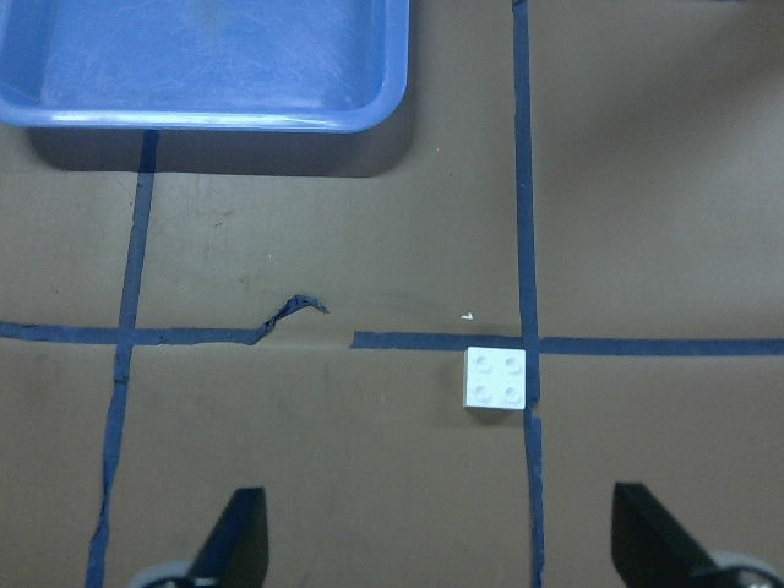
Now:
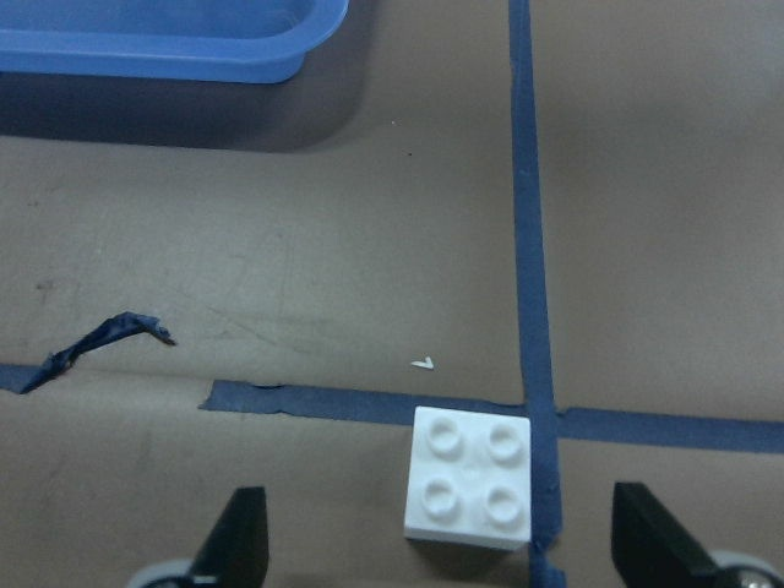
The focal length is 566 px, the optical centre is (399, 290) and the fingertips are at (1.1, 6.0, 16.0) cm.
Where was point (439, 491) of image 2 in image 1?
[481, 388]
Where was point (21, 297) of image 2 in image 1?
[232, 287]
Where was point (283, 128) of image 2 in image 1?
[366, 159]
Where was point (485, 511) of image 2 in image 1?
[503, 397]
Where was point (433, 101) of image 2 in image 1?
[462, 132]
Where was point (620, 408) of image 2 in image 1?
[573, 335]
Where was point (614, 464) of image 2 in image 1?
[568, 366]
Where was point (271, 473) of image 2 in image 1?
[392, 379]
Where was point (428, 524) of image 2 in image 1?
[477, 404]
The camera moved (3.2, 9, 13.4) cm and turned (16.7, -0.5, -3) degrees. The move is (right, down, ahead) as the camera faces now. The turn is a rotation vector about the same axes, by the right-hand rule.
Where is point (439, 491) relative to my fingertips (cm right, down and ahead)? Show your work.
Match in image 1: (481, 388)
Lens distortion: small
With the camera's turn undone = (481, 388) rotated by (-16.7, 0.5, 3) degrees = (484, 578)
Shift in y = 578 - 491 = 87 px
Pixels from centre = 578 - 290 = 288 px
Depth = (focal length · move down - pixels from centre · move ahead) / shift = (566 · 9 - 288 · 13.4) / 87 = (5094 - 3859.2) / 87 = 1234.8 / 87 = 14.2 cm
Right of the camera = (x - centre x) · depth / focal length = (439 - 399) · 14.2 / 566 = 1.0 cm
Down from the camera = (y - centre y) · depth / focal length = (491 - 290) · 14.2 / 566 = 5.0 cm
Offset = (right, down, depth) - fingertips = (1.0, 5.0, 14.2) - (1.1, 6.0, 16.0) = (-0.1, -1.0, -1.8) cm
Would closing now pinch that exact spot? maybe
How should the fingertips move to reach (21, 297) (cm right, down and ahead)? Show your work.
Match in image 1: (232, 287)
Lens distortion: small
With the camera's turn undone = (232, 287) rotated by (-16.7, 0.5, 3) degrees = (227, 447)
Shift in x = 227 - 21 = 206 px
Pixels from centre = 227 - 399 = -172 px
Depth = (focal length · move right - pixels from centre · move ahead) / shift = (566 · 3.2 - (-172) · 13.4) / 206 = (1811.2 - (-2304.8)) / 206 = 4116 / 206 = 20.0 cm
Right of the camera = (x - centre x) · depth / focal length = (21 - 399) · 20.0 / 566 = -13.4 cm
Down from the camera = (y - centre y) · depth / focal length = (297 - 290) · 20.0 / 566 = 0.2 cm
Offset = (right, down, depth) - fingertips = (-13.4, 0.2, 20.0) - (1.1, 6.0, 16.0) = (-14.5, -5.8, 4.0) cm
Would closing now pinch that exact spot? no
